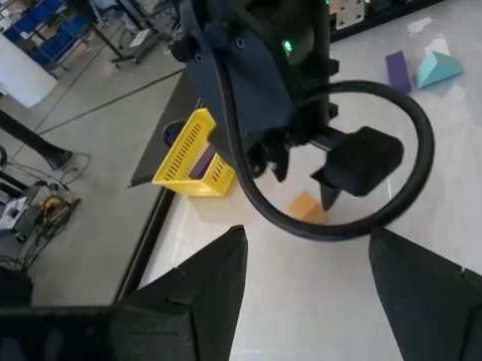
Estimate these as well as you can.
How close are the fingertips to the yellow tray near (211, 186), distance-wise?
35.3 centimeters.

if the hand moves 50 centimeters straight ahead, does it still fall short of the orange block near (304, 209)
Nope.

Is the gripper lined up with the orange block near (304, 209) to within 5 centimeters?
Nope.

